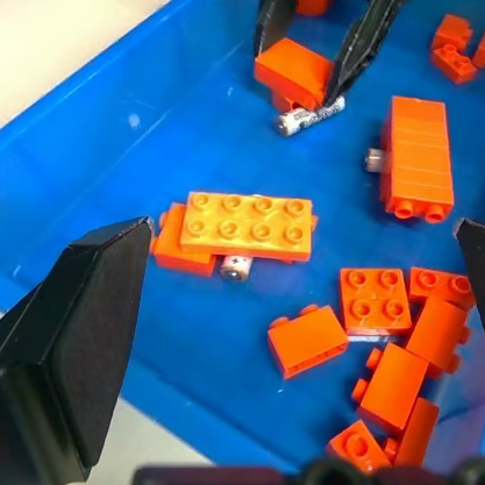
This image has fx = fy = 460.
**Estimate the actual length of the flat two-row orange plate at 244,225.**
~5.9 centimeters.

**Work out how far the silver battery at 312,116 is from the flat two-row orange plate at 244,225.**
~9.5 centimeters.

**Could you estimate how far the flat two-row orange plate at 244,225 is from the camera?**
~21.3 centimeters.

